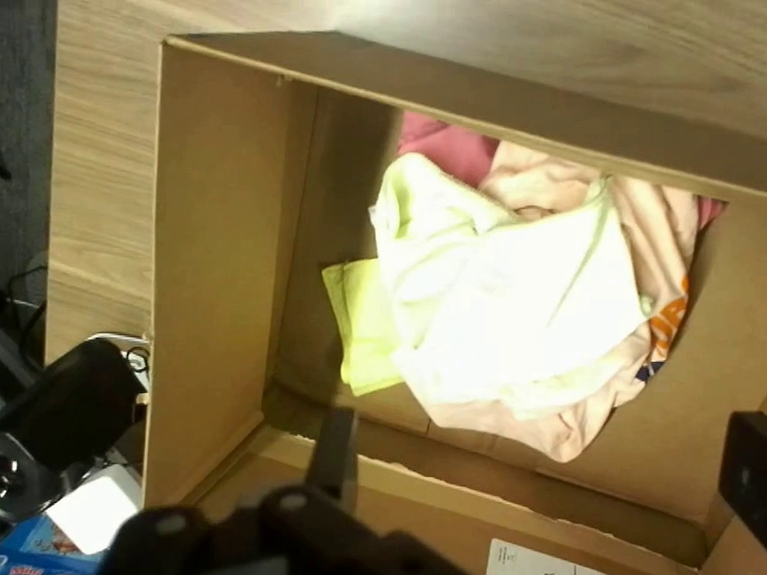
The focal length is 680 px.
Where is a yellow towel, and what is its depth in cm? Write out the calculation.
Location: (364, 327)
Endpoints: (351, 262), (374, 391)
Size in the image = sqrt((374 - 351)**2 + (391 - 262)**2) = 131 px
Physical size ~ 12.8 cm
Distance = focal length * physical size / size in the image = 680 * 12.8 / 131 = 66.4 cm
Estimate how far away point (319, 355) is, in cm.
69.9
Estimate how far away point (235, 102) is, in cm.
42.9
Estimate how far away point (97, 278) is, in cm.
72.4
